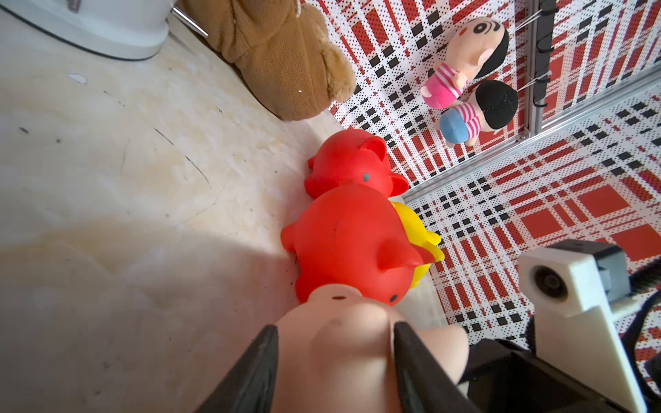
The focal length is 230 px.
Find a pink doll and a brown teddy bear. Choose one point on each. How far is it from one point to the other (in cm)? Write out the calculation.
Pink doll: pixel (476, 52), depth: about 44.1 cm
Brown teddy bear: pixel (269, 36), depth: about 22.8 cm
Offset across the image: about 35.3 cm
Depth offset = 44.1 - 22.8 = 21.3 cm
Straight-line distance = sqrt(offset across the image^2 + depth offset^2) = sqrt(35.3^2 + 21.3^2) = 41.2 cm
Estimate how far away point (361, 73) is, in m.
0.571
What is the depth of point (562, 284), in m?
0.137
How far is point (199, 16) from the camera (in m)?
0.214
